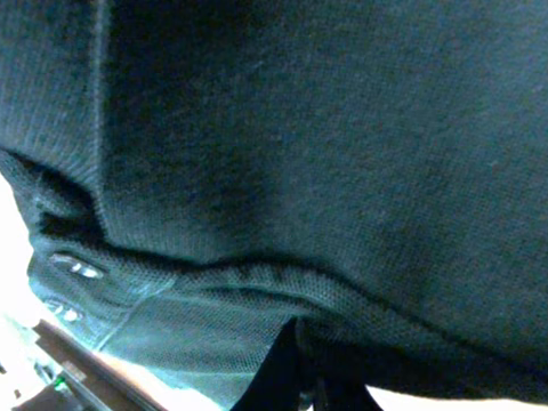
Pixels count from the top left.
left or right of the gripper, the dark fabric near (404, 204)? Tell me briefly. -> Right, as far as I can tell.
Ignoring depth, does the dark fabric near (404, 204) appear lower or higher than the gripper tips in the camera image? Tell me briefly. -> In the camera image, the dark fabric near (404, 204) appears higher than the gripper tips.
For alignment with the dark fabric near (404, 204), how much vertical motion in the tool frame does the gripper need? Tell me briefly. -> Target offset 3.9 cm up.
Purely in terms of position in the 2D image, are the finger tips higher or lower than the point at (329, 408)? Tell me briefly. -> In the 2D image, the finger tips appear higher than the point at (329, 408).
